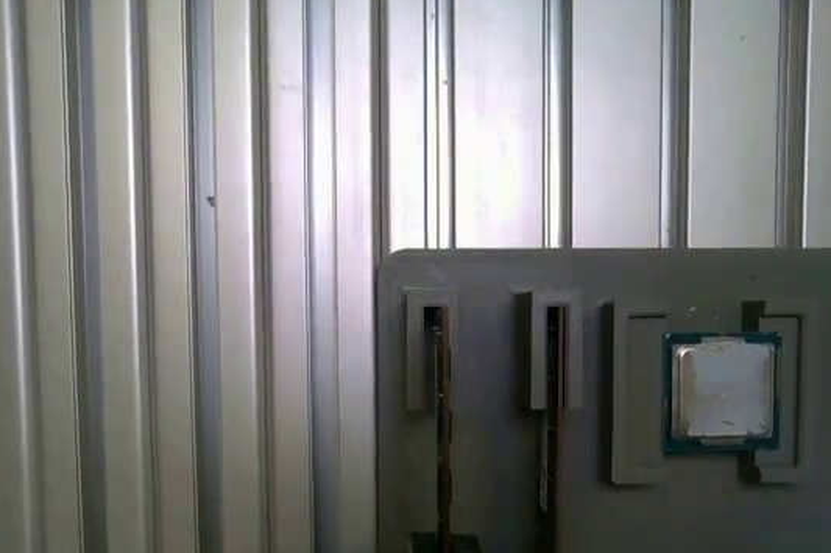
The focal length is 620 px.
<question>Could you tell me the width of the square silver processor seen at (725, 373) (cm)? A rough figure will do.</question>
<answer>3 cm</answer>
